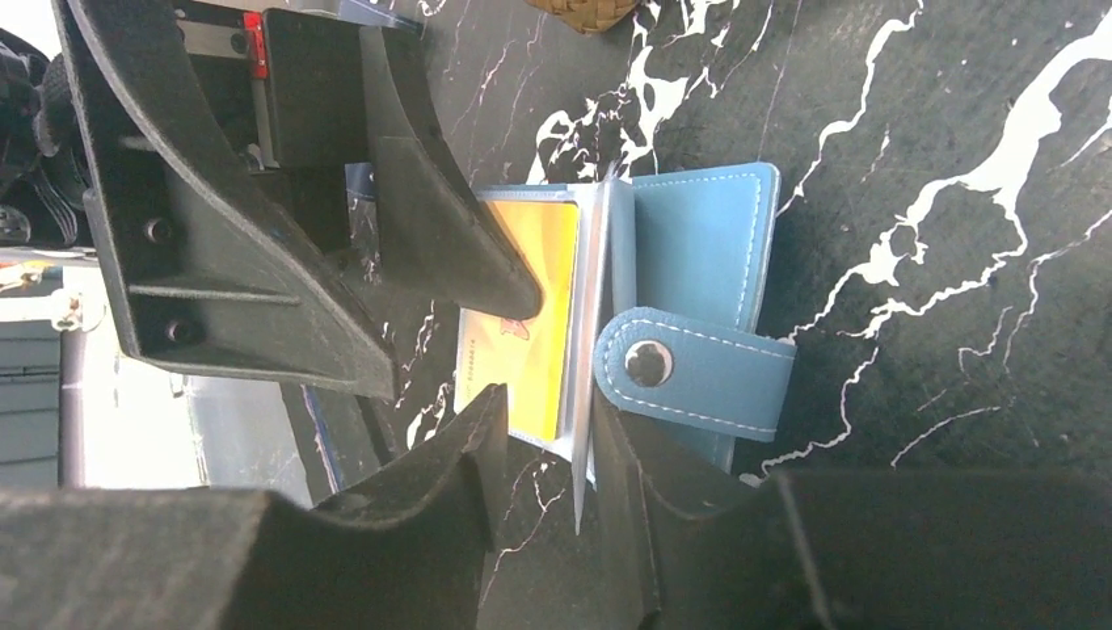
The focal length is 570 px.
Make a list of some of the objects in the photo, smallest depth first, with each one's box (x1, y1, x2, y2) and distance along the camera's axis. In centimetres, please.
- blue leather wallet: [593, 163, 795, 470], 12.3 cm
- yellow card: [454, 201, 578, 441], 20.6 cm

